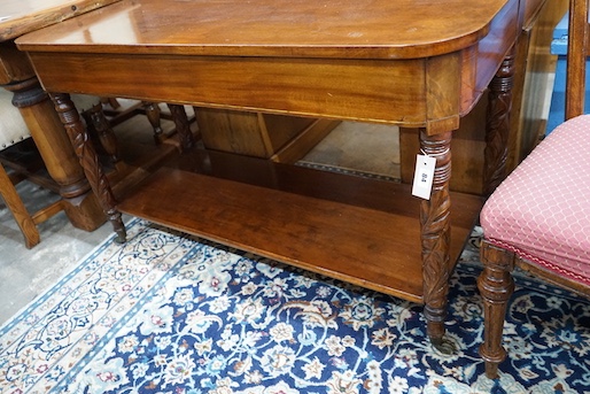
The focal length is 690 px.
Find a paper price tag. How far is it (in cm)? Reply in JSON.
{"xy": [424, 176], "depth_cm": 144.6}
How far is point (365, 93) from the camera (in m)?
1.36
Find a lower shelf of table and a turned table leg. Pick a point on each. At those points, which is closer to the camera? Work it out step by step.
Lower shelf of table: pixel (308, 221), depth ≈ 198.9 cm
Turned table leg: pixel (436, 237), depth ≈ 152.5 cm
Depths: 152.5 < 198.9
Closer: turned table leg
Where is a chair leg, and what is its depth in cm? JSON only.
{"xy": [495, 302], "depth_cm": 147.3}
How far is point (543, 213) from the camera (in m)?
1.31
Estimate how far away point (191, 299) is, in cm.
202.6
